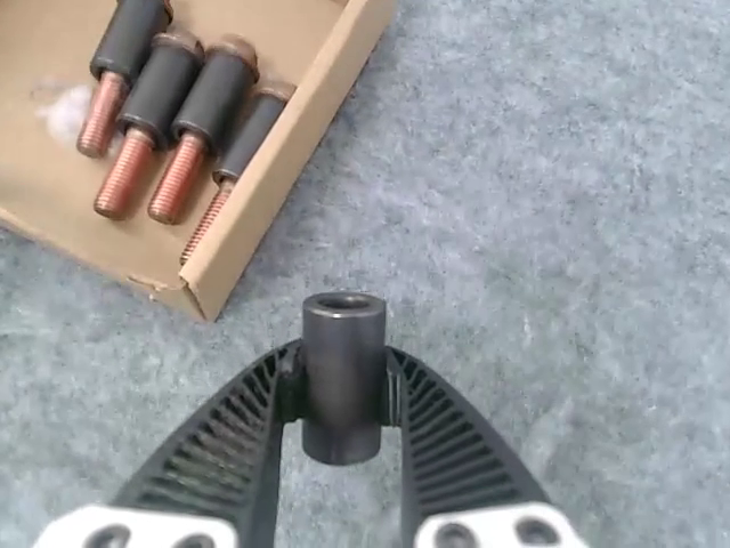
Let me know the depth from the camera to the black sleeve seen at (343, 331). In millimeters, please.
Approx. 115 millimeters.
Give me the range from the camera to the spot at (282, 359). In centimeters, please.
Approx. 12 centimeters.
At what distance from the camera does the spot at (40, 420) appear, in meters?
Approx. 0.15 meters.
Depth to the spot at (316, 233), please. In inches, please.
Approx. 7 inches.
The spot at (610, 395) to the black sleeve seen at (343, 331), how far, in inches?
Approx. 4 inches.
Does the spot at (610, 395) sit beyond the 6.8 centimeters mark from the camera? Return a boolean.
True
